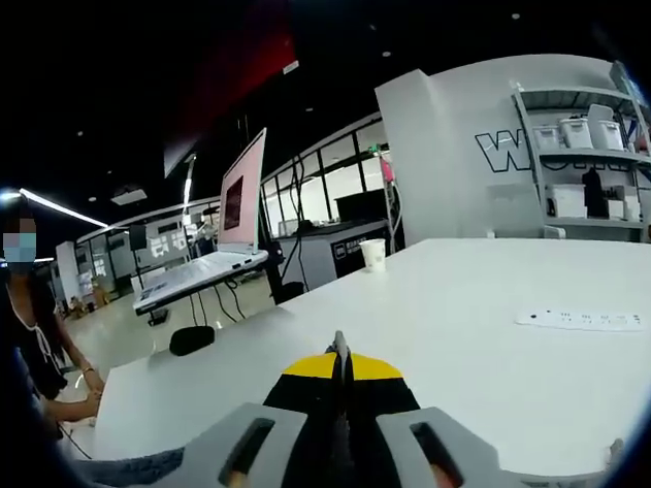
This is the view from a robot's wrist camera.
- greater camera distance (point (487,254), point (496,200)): point (496,200)
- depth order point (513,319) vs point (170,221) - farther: point (170,221)
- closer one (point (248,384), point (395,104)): point (248,384)
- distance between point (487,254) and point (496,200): 1.23 meters
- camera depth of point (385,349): 0.25 meters
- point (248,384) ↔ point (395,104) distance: 2.94 meters
